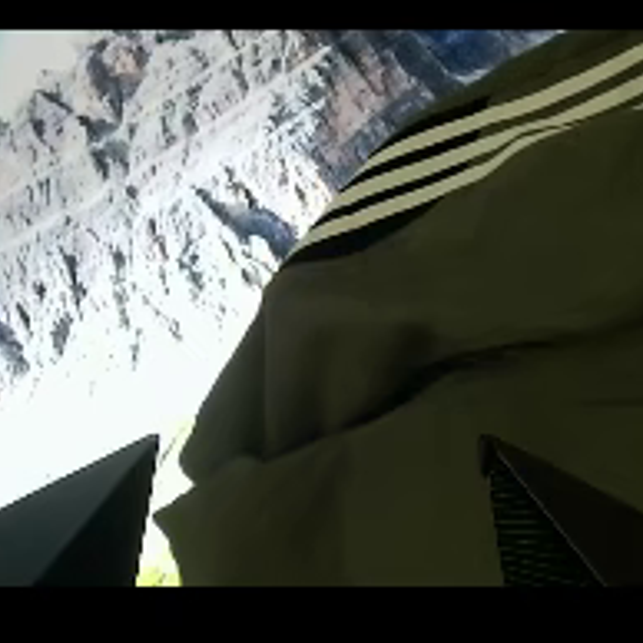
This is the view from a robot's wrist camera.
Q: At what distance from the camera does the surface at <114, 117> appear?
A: The surface at <114, 117> sits 663 mm from the camera.
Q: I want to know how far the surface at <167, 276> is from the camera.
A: Along the camera's viewing axis, the surface at <167, 276> is 604 mm out.
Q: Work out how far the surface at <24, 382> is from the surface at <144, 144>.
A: In the real scene, the surface at <24, 382> and the surface at <144, 144> are separated by 214 mm, point to point.
